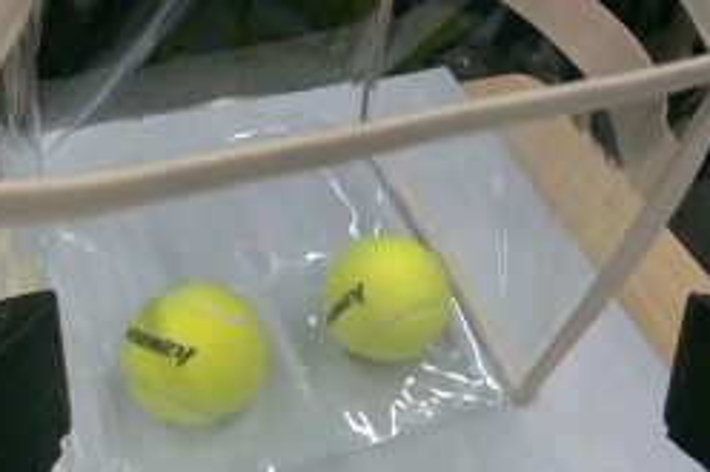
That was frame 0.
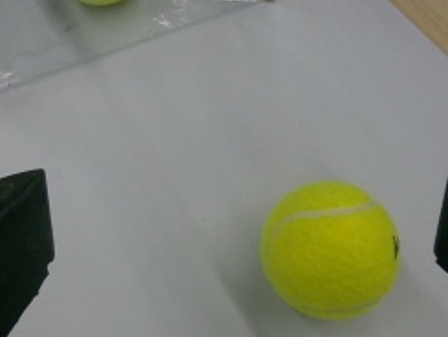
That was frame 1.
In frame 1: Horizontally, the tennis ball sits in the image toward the right.
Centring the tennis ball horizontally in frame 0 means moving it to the right.
